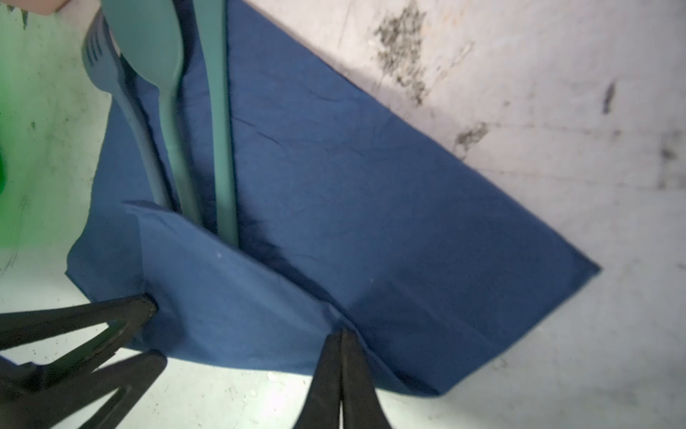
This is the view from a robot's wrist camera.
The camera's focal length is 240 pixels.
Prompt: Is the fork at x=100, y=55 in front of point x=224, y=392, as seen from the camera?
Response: yes

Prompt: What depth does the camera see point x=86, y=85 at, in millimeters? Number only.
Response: 141

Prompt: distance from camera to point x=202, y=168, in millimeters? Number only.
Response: 110

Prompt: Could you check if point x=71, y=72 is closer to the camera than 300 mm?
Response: yes

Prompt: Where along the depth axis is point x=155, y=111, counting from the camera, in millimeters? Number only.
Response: 117

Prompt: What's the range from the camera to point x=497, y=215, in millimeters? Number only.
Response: 71

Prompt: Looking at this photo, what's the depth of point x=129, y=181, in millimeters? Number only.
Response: 132

